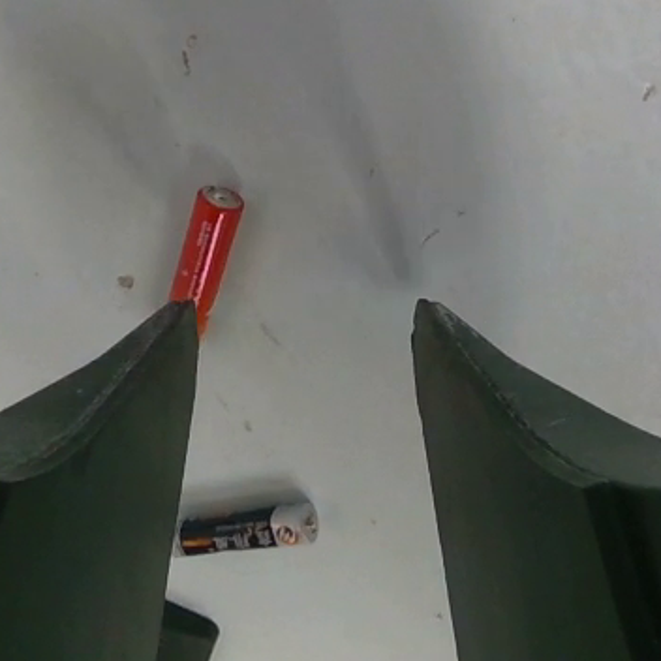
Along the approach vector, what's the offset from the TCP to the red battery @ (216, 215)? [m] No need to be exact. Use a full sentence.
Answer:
The approach-axis offset between the TCP and the red battery @ (216, 215) is 0.02 meters.
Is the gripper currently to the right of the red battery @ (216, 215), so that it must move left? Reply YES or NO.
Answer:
YES
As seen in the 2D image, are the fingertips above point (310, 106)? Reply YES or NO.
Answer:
NO.
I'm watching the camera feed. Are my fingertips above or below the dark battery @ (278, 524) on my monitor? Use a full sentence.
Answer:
In the picture, the fingertips are above the dark battery @ (278, 524).
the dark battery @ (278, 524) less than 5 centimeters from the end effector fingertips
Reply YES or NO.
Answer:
NO
